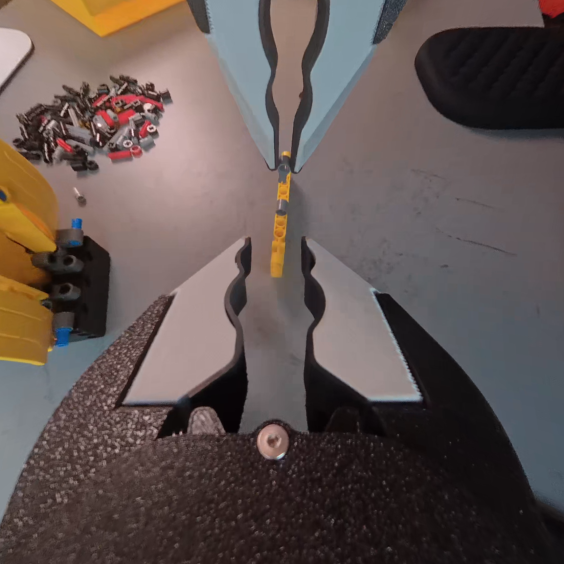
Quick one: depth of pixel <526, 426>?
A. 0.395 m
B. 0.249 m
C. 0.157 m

C

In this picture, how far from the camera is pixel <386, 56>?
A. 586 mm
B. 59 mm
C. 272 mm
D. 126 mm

C

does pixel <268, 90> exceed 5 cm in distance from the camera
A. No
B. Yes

B

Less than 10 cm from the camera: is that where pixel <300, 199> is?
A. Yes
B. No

B

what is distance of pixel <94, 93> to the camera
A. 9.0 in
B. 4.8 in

A

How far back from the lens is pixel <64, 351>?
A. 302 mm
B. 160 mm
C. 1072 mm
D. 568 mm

B

